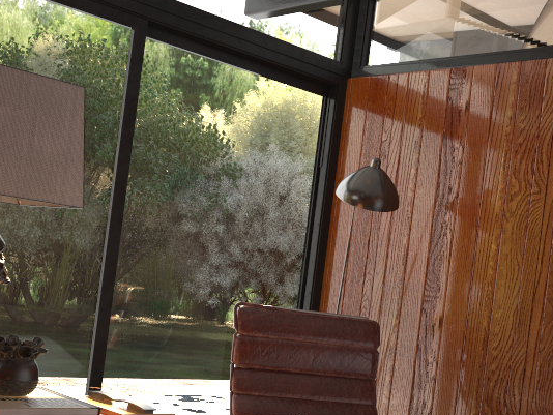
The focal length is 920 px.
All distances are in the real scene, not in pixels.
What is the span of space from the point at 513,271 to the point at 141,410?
6.39 feet

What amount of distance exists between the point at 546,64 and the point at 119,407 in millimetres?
2279

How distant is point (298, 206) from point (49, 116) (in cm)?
225

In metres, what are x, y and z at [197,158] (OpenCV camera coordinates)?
(-0.32, -0.20, 3.90)

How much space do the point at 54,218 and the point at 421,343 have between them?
5.05 feet

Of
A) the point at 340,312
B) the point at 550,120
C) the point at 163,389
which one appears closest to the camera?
the point at 550,120

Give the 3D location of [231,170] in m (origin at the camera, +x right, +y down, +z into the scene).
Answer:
(-0.19, -0.16, 4.02)

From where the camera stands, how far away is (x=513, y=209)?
139 inches

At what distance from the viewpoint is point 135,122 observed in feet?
12.0

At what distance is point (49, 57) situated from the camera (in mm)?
3425

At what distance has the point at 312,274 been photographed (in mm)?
4266

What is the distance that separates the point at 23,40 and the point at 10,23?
0.07 metres

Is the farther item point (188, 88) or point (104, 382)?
point (188, 88)

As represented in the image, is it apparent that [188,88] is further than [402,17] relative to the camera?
No

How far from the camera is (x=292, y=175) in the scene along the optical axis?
13.9 feet

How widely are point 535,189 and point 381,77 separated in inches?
40.7

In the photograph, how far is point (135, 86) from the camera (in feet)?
12.0

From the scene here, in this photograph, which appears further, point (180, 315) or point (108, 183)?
point (180, 315)

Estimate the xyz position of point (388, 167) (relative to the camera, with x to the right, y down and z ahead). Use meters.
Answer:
(0.50, -0.18, 4.08)

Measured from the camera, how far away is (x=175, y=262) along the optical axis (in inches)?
151

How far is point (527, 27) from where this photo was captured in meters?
3.67

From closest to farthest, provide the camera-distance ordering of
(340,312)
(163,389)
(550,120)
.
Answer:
(550,120), (163,389), (340,312)

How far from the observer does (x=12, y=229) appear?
3.34 metres
